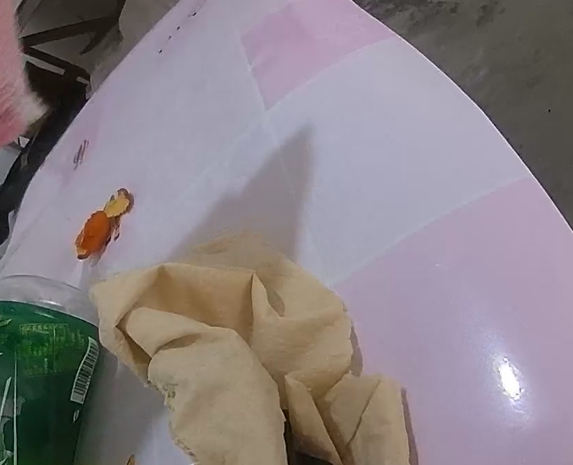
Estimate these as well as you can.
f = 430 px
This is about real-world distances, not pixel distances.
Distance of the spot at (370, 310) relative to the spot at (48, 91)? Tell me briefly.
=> approx 73.7 inches
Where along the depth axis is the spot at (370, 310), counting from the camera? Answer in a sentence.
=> Its depth is about 4.6 inches.
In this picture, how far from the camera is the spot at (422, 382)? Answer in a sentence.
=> The spot at (422, 382) sits about 3.8 inches away.
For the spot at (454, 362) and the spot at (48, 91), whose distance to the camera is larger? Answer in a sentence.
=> I think the spot at (48, 91).
